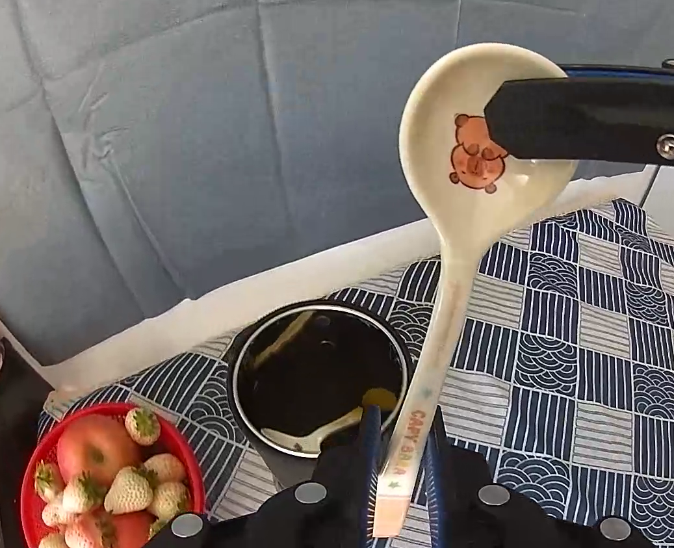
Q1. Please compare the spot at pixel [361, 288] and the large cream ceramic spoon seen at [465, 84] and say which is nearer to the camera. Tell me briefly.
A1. Going with the large cream ceramic spoon seen at [465, 84].

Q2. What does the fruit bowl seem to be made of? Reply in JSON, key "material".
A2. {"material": "plastic"}

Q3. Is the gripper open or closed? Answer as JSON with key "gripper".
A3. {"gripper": "closed"}

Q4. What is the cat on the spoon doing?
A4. It's not a cat; it's a brown capybara.

